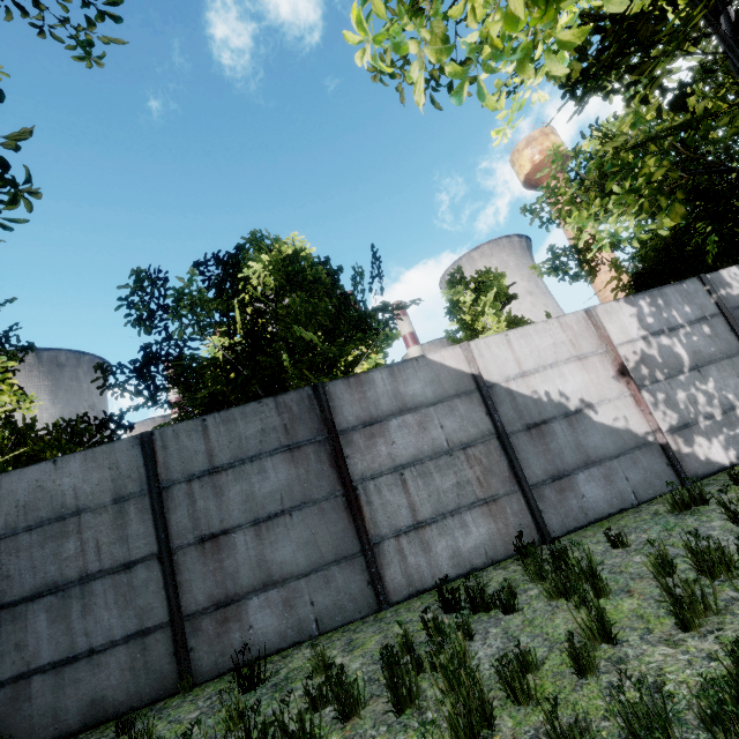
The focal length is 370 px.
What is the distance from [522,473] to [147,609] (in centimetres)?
622

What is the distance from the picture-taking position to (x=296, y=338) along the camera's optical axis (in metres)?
10.4

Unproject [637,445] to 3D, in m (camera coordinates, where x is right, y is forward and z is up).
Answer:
(4.98, 6.86, -1.40)

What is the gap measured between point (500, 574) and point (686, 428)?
4768 millimetres

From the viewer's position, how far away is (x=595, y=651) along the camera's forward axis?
3.05 m

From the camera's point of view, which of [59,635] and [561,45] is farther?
[59,635]

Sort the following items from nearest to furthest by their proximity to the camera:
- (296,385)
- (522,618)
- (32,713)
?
1. (522,618)
2. (32,713)
3. (296,385)

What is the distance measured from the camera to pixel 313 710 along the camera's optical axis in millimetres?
3533

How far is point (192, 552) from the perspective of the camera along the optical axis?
18.4ft

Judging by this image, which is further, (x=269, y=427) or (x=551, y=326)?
(x=551, y=326)

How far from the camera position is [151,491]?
5758mm

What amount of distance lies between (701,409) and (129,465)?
10.4 m

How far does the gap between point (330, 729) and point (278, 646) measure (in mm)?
2561

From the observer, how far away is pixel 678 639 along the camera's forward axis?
287 cm

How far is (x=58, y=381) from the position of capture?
7019cm

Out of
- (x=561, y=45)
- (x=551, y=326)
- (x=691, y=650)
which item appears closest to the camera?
(x=561, y=45)

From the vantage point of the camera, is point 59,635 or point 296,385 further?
point 296,385

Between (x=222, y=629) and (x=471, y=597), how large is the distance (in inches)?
144

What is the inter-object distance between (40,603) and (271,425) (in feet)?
13.0

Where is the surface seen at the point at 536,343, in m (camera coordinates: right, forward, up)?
(3.32, 7.35, 0.52)

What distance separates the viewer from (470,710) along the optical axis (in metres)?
2.48

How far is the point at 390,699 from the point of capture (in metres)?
3.06

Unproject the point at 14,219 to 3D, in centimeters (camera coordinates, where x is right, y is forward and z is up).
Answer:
(-346, 360, 146)
